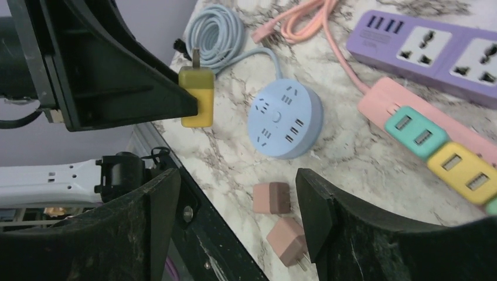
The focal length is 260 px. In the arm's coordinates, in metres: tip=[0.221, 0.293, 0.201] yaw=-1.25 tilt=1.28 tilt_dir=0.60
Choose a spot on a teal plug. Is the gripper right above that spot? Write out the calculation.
Teal plug: pixel (409, 127)
Where the gripper would land: (358, 193)
Offset right in the picture ≈ 0.072 m
Offset up in the picture ≈ 0.040 m
Picture right, in the arm's axes = (cos(yaw), sin(yaw)) = (cos(-1.25), sin(-1.25)) = (0.315, -0.949)
Picture up, in the arm's axes = (-sin(yaw), cos(yaw)) = (0.949, 0.315)
Move = offset right × picture right + offset up × picture up = 0.072 × (0.315, -0.949) + 0.040 × (0.949, 0.315) = (0.061, -0.056) m
Goal = tip + move = (0.221, 0.293) + (0.061, -0.056) = (0.282, 0.237) m
Distance to move = √(0.061² + (-0.056)²) = 0.083 m
Lined up (within 0.02 m)? 0.083 ≥ 0.02, so no
